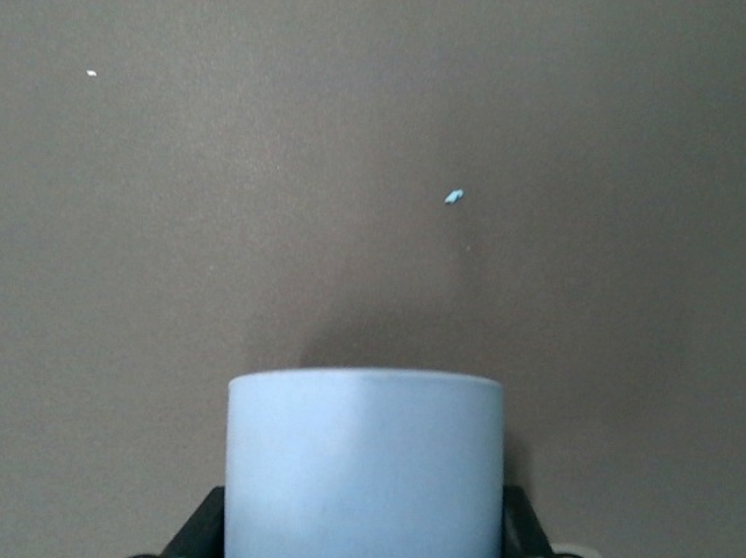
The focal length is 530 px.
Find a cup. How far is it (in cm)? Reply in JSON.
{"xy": [366, 471], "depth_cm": 10.7}
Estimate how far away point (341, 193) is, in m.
0.198
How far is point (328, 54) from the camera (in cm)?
20.7
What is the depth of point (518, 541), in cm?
12.4
